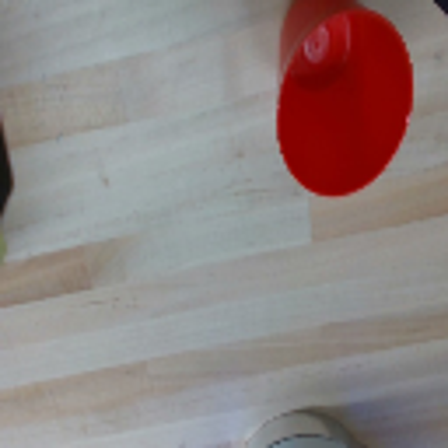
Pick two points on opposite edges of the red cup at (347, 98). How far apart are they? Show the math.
Physical size ≈ 8.6 cm
Edges: (281, 98), (411, 98)
Size in the image = 411 − 281 = 130 px
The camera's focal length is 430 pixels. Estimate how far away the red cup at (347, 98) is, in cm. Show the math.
Depth = focal length × physical size / size in the image = 430 × 8.6 / 130 = 28.4 cm
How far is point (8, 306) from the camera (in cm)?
39.6
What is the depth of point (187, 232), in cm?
36.9
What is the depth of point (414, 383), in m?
0.45
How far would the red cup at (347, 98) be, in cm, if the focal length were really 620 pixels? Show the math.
Depth = focal length × physical size / size in the image = 620 × 8.6 / 130 = 41.0 cm
